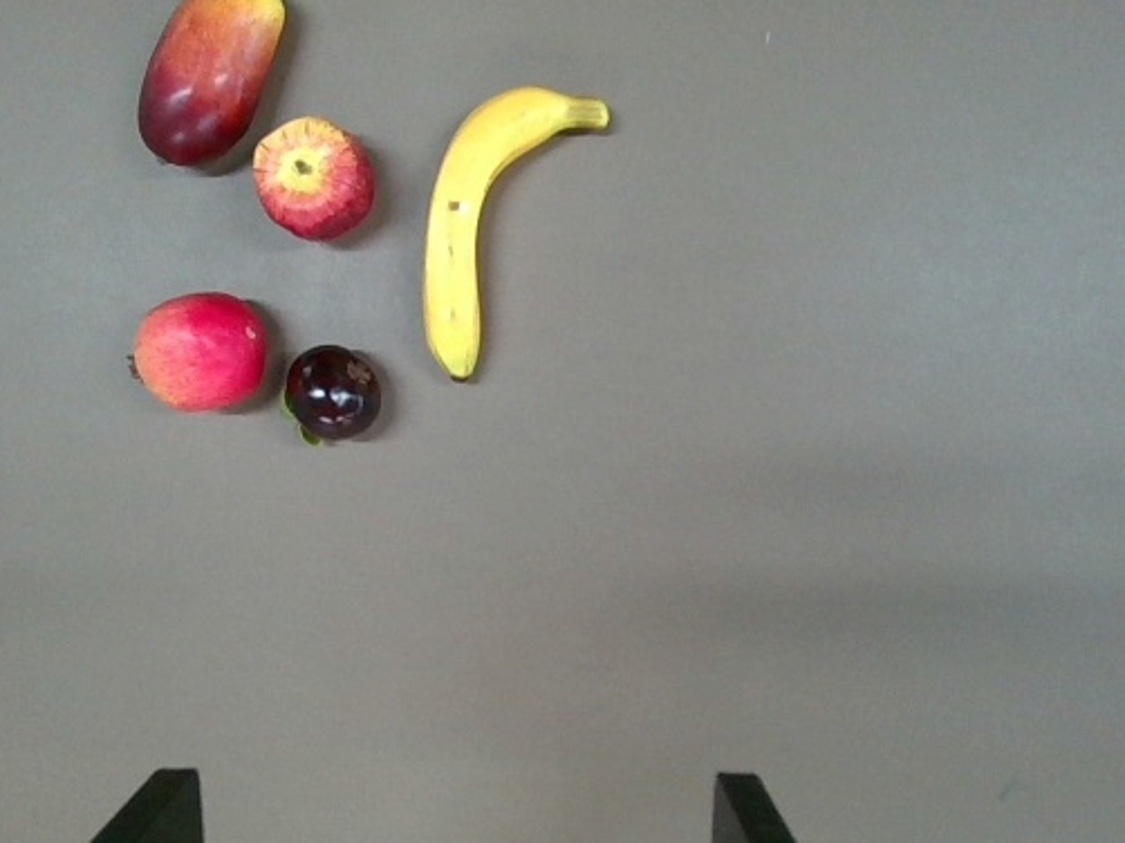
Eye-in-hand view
> how wide the apple is? Round it. Reply in plain English.
The apple: about 3 inches.
> Can you tell how far the banana is from the camera? Round it. Reply in plain English.
Looks like 21 inches.
> Quick one: depth of the apple? Round it. Reply in plain English.
Maybe 20 inches.
